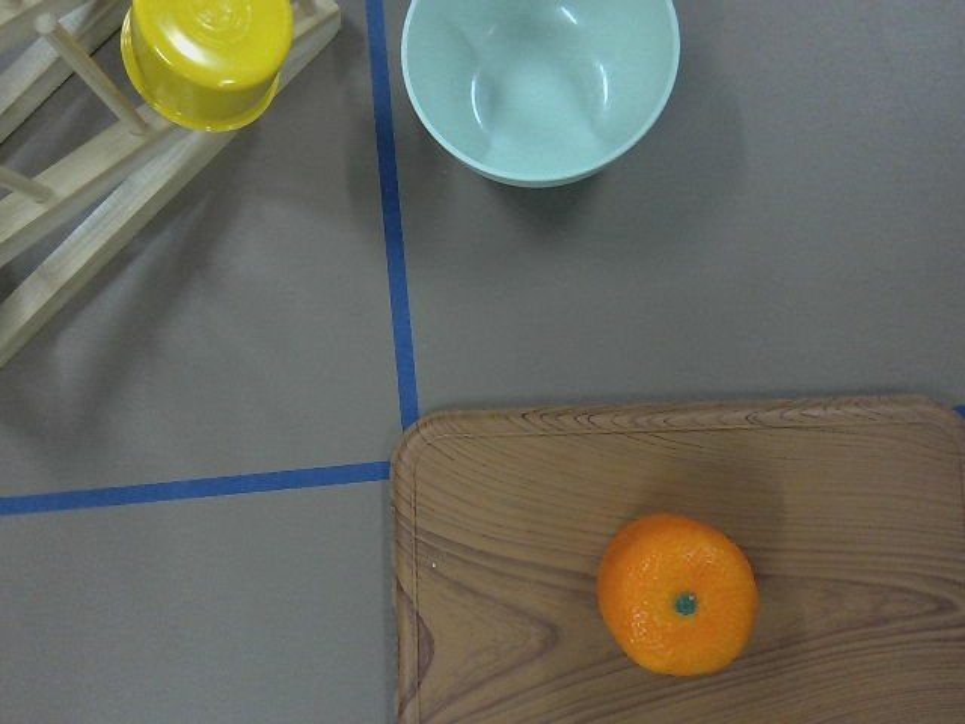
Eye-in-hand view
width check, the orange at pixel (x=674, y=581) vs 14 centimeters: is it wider no
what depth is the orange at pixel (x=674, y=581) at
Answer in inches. Approximately 11.9 inches.
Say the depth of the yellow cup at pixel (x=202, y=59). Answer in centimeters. 29.7 centimeters or so.
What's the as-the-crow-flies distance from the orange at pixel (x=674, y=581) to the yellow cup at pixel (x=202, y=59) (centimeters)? roughly 30.1 centimeters
